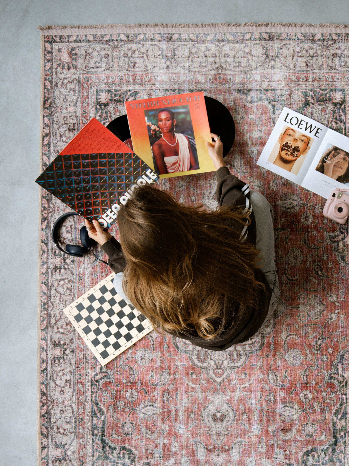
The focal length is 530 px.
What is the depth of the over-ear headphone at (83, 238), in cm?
221.0
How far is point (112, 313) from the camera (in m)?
2.228
